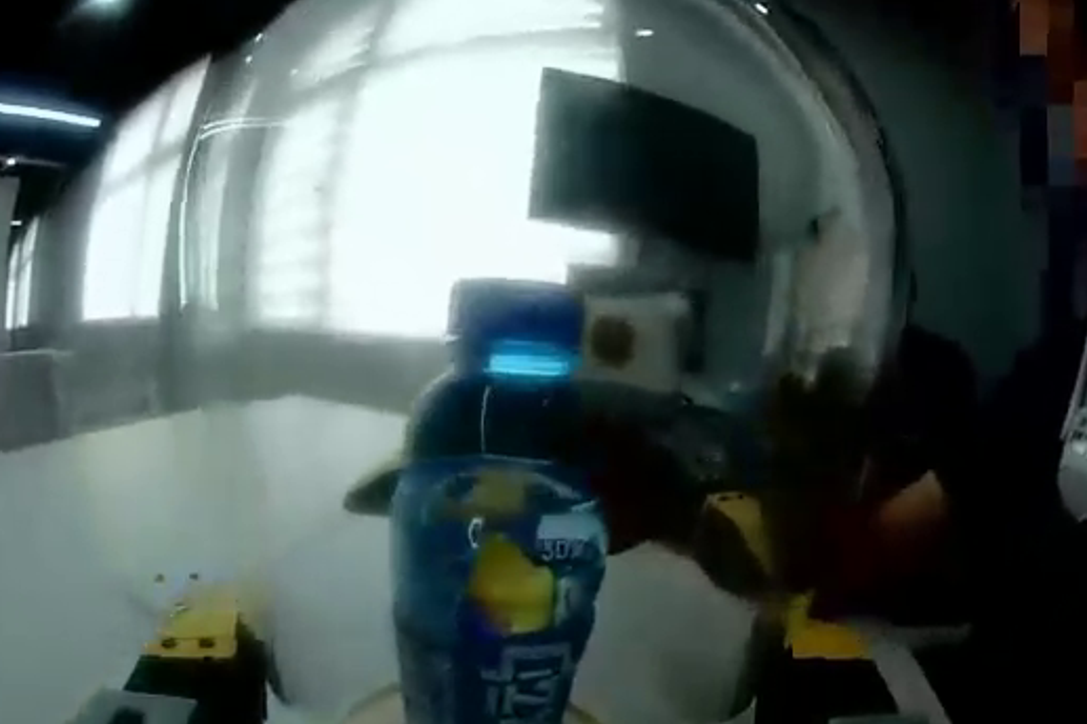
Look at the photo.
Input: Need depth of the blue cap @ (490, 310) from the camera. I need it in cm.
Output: 11.0
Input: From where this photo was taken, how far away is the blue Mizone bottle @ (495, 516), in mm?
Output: 109
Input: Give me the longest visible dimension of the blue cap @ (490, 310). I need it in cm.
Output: 3.5
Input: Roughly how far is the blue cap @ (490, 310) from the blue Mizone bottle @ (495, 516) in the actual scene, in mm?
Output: 52
